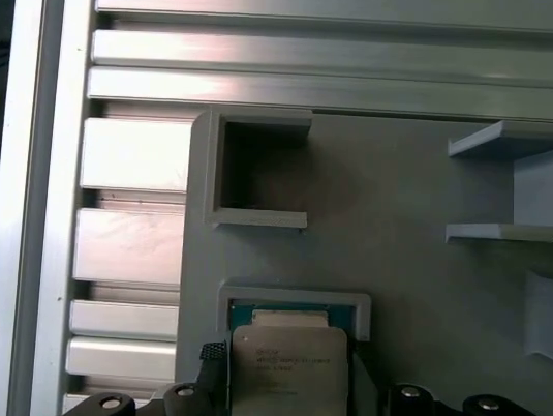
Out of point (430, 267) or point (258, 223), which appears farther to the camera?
point (430, 267)

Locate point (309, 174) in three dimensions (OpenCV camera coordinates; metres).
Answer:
(0.014, -0.014, 0.171)

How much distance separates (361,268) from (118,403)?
4.04 inches

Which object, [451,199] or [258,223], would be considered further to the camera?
[451,199]

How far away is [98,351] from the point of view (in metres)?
0.174

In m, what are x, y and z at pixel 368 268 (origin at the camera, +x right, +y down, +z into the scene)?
(0.037, 0.025, 0.169)

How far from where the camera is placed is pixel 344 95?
7.01 inches

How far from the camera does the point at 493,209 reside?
0.171m

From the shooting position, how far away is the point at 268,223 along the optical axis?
0.131 m

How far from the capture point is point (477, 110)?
17.8 centimetres

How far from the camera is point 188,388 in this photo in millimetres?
111

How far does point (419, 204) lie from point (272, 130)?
0.233ft

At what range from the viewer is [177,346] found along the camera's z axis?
0.167m

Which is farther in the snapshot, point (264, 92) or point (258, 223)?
point (264, 92)

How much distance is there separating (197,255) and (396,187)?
86 millimetres

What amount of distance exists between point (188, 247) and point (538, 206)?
13.6cm

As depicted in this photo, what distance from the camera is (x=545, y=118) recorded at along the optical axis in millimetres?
178

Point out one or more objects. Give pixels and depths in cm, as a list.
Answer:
- grey fixture tray (421, 288): 16.9 cm
